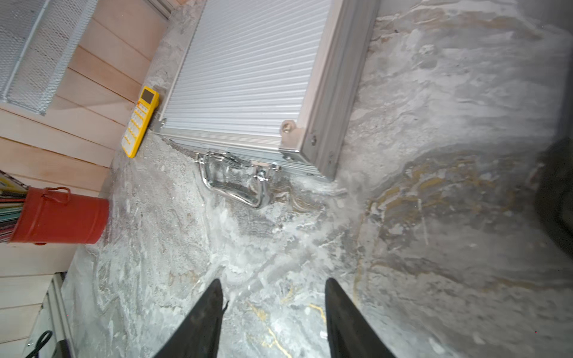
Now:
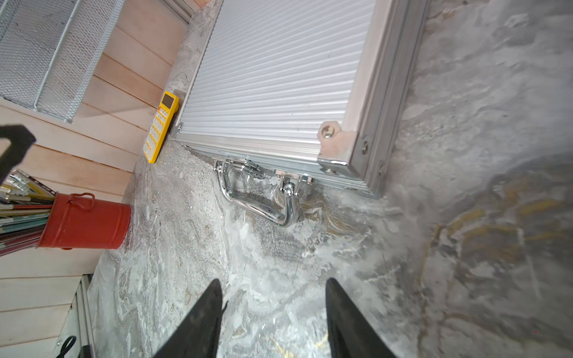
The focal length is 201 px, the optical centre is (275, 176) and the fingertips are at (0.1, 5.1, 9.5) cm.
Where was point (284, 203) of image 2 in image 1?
[258, 190]
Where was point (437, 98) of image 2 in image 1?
[374, 104]
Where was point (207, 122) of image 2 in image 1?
[189, 118]
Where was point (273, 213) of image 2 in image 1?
[249, 198]
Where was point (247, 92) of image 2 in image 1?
[225, 93]
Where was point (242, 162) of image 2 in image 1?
[221, 153]
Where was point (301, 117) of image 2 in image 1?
[269, 116]
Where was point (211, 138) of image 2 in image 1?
[193, 132]
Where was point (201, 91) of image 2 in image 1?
[184, 90]
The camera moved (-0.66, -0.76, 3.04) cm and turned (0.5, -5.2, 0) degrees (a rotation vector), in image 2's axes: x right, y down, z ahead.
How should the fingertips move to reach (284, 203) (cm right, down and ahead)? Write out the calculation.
Match in image 1: (258, 190)
Lens distortion: small
Without the rotation = (258, 190) rotated by (-0.5, 5.2, 0) degrees = (276, 192)
Shift in y = 192 - 203 = -11 px
Pixels from centre = 192 - 176 = 16 px
Depth = (focal length * move down - pixels from centre * move ahead) / shift = (201 * (-0.76) - 16 * 3.04) / (-11) = (-152.76 - 48.64) / (-11) = -201.4 / (-11) = 18.3 cm
Right of the camera ≈ 0.8 cm
Down from the camera ≈ 2.3 cm
From the fingertips = (right, down, depth) - fingertips = (0.8, 2.3, 18.3) - (0.1, 5.1, 9.5) = (0.7, -2.8, 8.8) cm
Between the fingers? no
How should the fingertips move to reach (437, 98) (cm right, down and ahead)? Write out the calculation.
Match in image 1: (374, 104)
Lens distortion: small
Without the rotation = (374, 104) rotated by (-0.5, 5.2, 0) degrees = (397, 102)
Shift in x = 397 - 437 = -40 px
Pixels from centre = 397 - 275 = 122 px
Depth = (focal length * move right - pixels from centre * move ahead) / shift = (201 * (-0.66) - 122 * 3.04) / (-40) = (-132.66 - 370.88) / (-40) = -503.54 / (-40) = 12.6 cm
Right of the camera ≈ 10.3 cm
Down from the camera ≈ -4.6 cm
From the fingertips = (right, down, depth) - fingertips = (10.3, -4.6, 12.6) - (0.1, 5.1, 9.5) = (10.2, -9.7, 3.1) cm
Between the fingers? no
